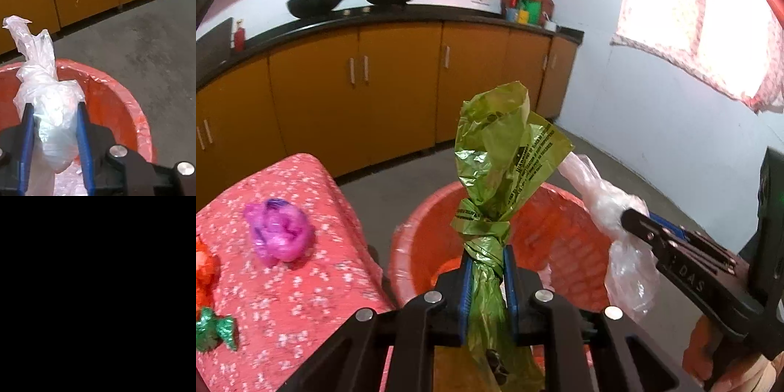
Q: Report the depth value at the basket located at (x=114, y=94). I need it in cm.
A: roughly 25.6 centimeters
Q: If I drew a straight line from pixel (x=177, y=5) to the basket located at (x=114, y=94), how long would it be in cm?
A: roughly 137.5 centimeters
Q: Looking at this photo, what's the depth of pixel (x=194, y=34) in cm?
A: roughly 114.2 centimeters
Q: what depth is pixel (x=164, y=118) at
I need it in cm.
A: roughly 80.9 centimeters
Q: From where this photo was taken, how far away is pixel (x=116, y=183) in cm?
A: roughly 7.5 centimeters
